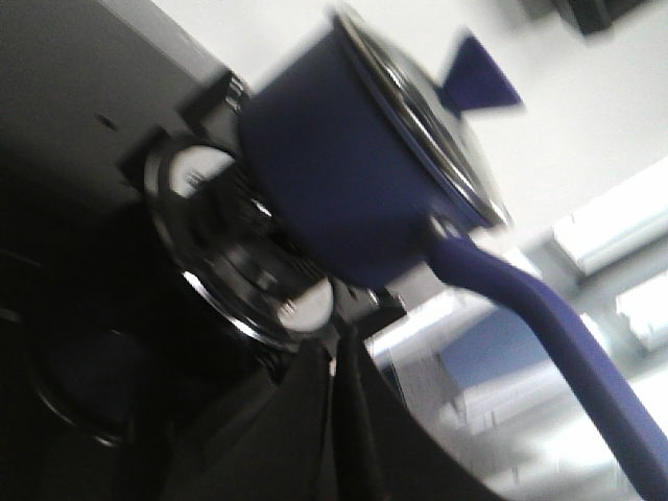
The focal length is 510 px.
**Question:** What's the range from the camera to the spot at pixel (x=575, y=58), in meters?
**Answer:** 0.622

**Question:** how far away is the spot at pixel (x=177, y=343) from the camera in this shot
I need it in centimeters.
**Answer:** 26.2

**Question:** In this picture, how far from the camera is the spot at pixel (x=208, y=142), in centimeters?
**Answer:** 39.4

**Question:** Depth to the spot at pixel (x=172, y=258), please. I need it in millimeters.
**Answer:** 291

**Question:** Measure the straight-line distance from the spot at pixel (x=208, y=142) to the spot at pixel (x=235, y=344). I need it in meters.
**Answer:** 0.170

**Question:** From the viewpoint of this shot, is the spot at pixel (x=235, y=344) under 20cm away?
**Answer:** no

